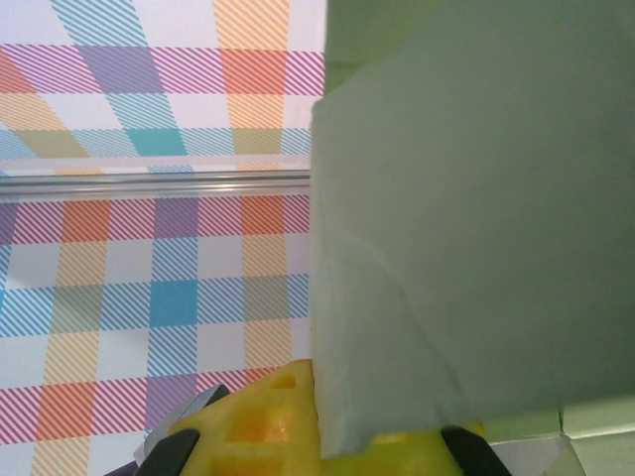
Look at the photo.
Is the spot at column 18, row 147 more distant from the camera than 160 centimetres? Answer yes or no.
no

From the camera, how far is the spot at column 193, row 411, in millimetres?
154 millimetres

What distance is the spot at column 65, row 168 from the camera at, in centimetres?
74.5 centimetres

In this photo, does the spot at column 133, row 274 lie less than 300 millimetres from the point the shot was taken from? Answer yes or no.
no

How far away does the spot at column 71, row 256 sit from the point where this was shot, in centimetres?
75.0 centimetres

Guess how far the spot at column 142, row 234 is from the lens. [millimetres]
779 millimetres

